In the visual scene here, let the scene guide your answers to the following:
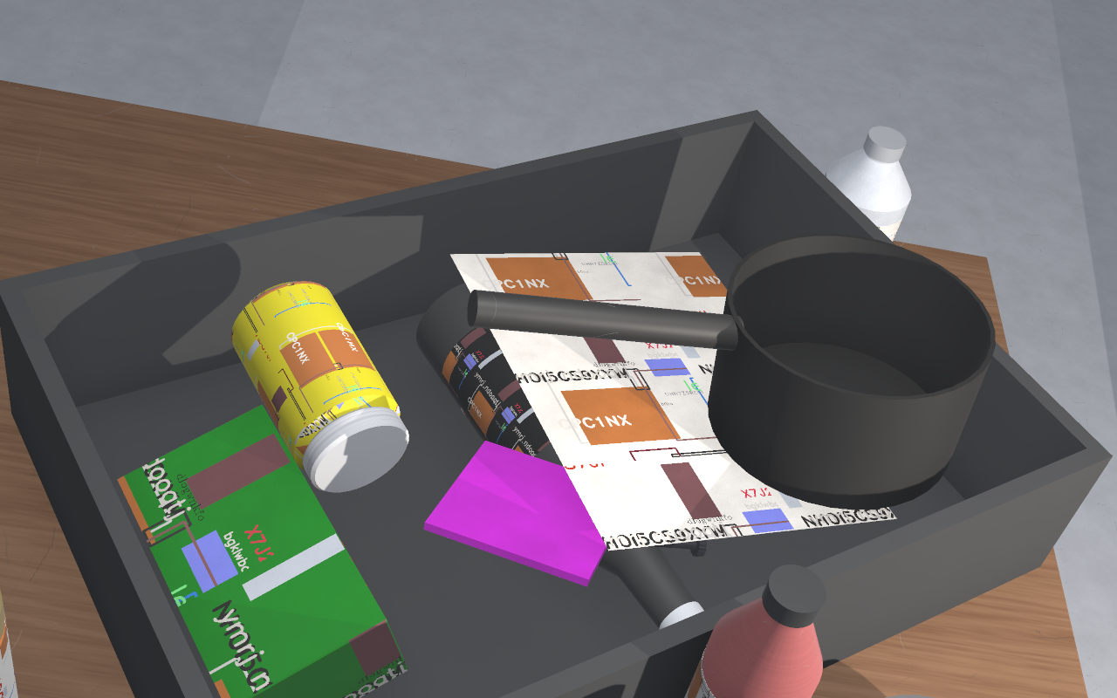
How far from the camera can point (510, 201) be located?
107.1 cm

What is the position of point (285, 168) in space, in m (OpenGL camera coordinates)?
(-0.227, 0.150, -1.206)

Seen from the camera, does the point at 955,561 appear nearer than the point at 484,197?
Yes

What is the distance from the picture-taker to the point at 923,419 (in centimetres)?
86.8

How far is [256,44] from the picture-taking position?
2.698 meters

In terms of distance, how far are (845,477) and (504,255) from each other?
31.2 centimetres

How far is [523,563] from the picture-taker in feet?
2.729

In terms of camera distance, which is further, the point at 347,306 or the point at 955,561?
the point at 347,306

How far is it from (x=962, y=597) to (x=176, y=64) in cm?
201.1

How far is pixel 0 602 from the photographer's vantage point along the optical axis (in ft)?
2.417

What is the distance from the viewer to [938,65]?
10.077ft

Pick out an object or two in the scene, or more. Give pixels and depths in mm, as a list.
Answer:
- tile [520,514]: 865 mm
- jar [319,386]: 849 mm

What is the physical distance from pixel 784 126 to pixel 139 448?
2.036m

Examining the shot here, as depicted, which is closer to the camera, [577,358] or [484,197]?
[577,358]

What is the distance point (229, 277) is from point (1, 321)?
14.7 centimetres

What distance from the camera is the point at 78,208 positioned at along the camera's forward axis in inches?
44.40

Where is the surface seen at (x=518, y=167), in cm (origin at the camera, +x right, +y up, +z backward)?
(-2.9, 13.3, -106.2)

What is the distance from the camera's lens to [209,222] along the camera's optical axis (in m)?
1.142
